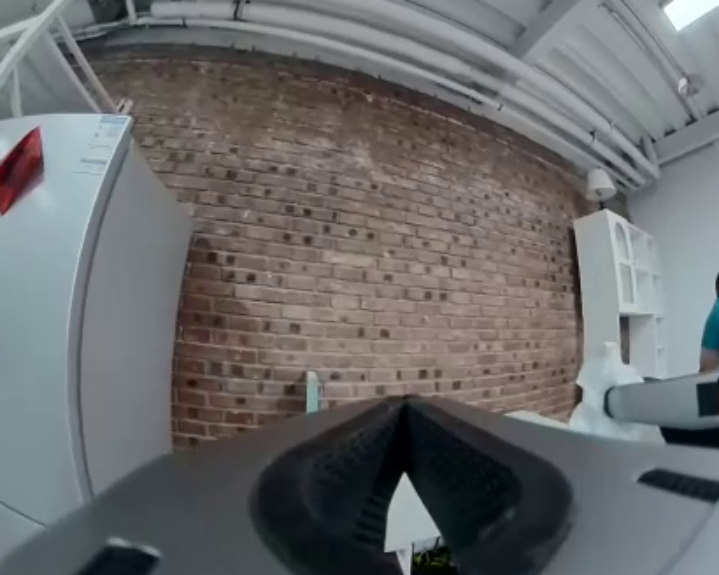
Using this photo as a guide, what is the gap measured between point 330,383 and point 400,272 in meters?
0.54

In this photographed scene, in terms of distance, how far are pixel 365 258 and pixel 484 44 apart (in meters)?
1.21

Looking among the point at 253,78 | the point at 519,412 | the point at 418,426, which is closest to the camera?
the point at 418,426

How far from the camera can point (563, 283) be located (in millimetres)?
1385

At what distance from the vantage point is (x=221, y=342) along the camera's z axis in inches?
36.55

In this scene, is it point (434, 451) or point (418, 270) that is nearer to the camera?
point (434, 451)

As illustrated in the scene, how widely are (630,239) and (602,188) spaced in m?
0.42

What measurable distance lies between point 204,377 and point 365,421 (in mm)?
1027

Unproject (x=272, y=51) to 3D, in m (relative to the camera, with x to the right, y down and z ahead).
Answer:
(-0.497, -1.211, 1.084)

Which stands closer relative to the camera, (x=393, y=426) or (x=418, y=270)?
(x=393, y=426)

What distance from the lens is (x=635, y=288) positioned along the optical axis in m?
1.15

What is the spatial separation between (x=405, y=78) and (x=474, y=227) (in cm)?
94.2

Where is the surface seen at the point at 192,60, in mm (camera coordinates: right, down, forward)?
(-877, -1095, 971)

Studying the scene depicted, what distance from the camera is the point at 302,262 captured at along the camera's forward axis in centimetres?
103.1

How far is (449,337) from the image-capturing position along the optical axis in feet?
3.76

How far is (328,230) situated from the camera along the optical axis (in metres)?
1.07

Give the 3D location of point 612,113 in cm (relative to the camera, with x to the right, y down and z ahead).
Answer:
(205.1, -145.5, 132.5)

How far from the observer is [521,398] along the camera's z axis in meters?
1.20

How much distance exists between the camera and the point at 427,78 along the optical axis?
1.13m

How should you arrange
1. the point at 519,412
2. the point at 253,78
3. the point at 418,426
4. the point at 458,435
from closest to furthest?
the point at 458,435 → the point at 418,426 → the point at 253,78 → the point at 519,412

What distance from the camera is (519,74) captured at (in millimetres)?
997

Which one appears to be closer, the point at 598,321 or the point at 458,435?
the point at 458,435

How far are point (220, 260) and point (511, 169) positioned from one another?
1.65 m
